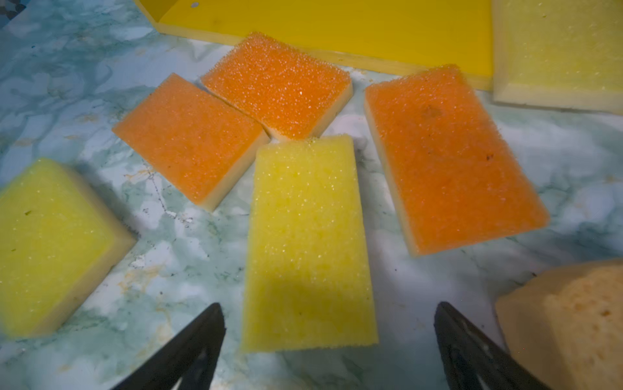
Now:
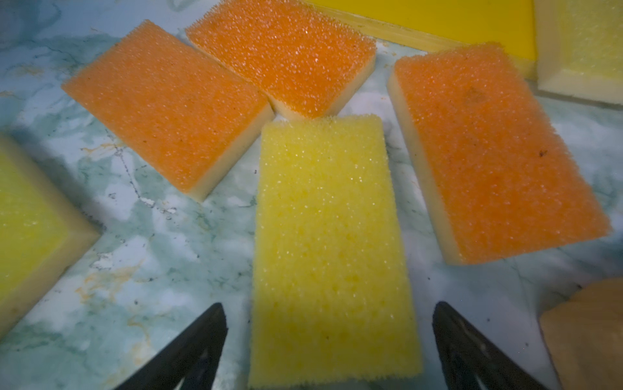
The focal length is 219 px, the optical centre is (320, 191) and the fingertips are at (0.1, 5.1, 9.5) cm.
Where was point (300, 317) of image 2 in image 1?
[280, 298]
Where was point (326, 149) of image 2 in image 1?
[305, 164]
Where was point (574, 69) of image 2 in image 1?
[518, 82]
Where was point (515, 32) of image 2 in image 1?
[475, 53]
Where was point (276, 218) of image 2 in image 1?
[265, 221]
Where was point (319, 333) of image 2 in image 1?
[294, 310]
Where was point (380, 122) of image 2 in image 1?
[351, 140]
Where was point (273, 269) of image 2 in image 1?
[260, 260]
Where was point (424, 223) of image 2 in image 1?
[393, 223]
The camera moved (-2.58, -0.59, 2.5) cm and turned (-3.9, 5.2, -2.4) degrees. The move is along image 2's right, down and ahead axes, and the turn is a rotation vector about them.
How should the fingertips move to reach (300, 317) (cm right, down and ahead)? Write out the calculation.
Match in image 1: (280, 298)
Lens distortion: small
Without the rotation = (280, 298) rotated by (3.9, -5.2, 2.4) degrees = (256, 280)
Parallax in x = 256 - 300 = -44 px
Pixels from centre = 256 - 320 = -64 px
Depth = (focal length · move right - pixels from centre · move ahead) / parallax = (219 · (-2.58) - (-64) · 2.5) / (-44) = (-565.02 - (-160)) / (-44) = -405.02 / (-44) = 9.2 cm
Right of the camera ≈ -0.9 cm
Down from the camera ≈ 5.0 cm
From the fingertips = (right, down, depth) - fingertips = (-0.9, 5.0, 9.2) - (0.1, 5.1, 9.5) = (-1.0, -0.1, -0.3) cm
Between the fingers? yes
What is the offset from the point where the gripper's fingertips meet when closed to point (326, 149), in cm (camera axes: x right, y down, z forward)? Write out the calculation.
Match in image 1: (305, 164)
Lens distortion: small
Without the rotation = (305, 164) rotated by (3.9, -5.2, 2.4) degrees = (286, 147)
Parallax in x = 286 - 326 = -40 px
Pixels from centre = 286 - 320 = -34 px
Depth = (focal length · move right - pixels from centre · move ahead) / parallax = (219 · (-2.58) - (-34) · 2.5) / (-40) = (-565.02 - (-85)) / (-40) = -480.02 / (-40) = 12.0 cm
Right of the camera ≈ 0.3 cm
Down from the camera ≈ -2.1 cm
From the fingertips = (right, down, depth) - fingertips = (0.3, -2.1, 12.0) - (0.1, 5.1, 9.5) = (0.2, -7.2, 2.5) cm
Between the fingers? no
